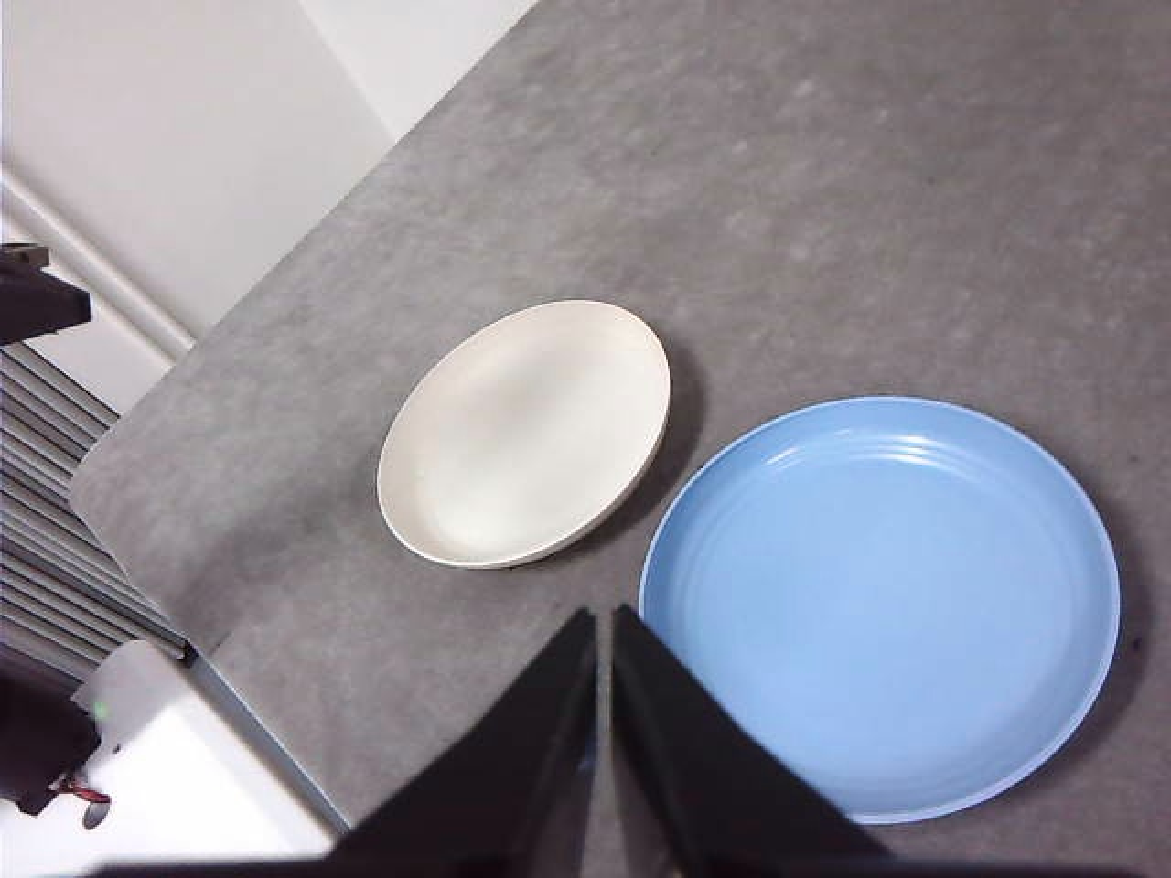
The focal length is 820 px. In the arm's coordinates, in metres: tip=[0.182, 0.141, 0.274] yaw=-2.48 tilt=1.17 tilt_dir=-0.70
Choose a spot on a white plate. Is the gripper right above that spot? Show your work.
White plate: pixel (531, 430)
Where the gripper would land: below the picture
Offset right in the picture ≈ -0.159 m
Offset up in the picture ≈ 0.300 m
Picture right, in the arm's axes = (cos(yaw), sin(yaw)) = (cos(-2.48), sin(-2.48)) = (-0.789, -0.614)
Picture up, in the arm's axes = (-sin(yaw), cos(yaw)) = (0.614, -0.789)
Move = offset right × picture right + offset up × picture up = -0.159 × (-0.789, -0.614) + 0.300 × (0.614, -0.789) = (0.310, -0.139) m
New position = tip + move = (0.182, 0.141) + (0.310, -0.139) = (0.492, 0.002) m
Length of the move = √(0.310² + (-0.139)²) = 0.340 m
Lined up (within 0.02 m)? 0.340 ≥ 0.02, so no
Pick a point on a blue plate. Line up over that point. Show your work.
Blue plate: pixel (884, 577)
Where the gripper would land: below the picture
Offset right in the picture ≈ 0.027 m
Offset up in the picture ≈ 0.147 m
Picture right, in the arm's axes = (cos(yaw), sin(yaw)) = (cos(-2.48), sin(-2.48)) = (-0.789, -0.614)
Picture up, in the arm's axes = (-sin(yaw), cos(yaw)) = (0.614, -0.789)
Move = offset right × picture right + offset up × picture up = 0.027 × (-0.789, -0.614) + 0.147 × (0.614, -0.789) = (0.069, -0.133) m
New position = tip + move = (0.182, 0.141) + (0.069, -0.133) = (0.251, 0.008) m
Length of the move = √(0.069² + (-0.133)²) = 0.150 m
Lined up before moving (within 0.02 m)? 0.150 ≥ 0.02, so no
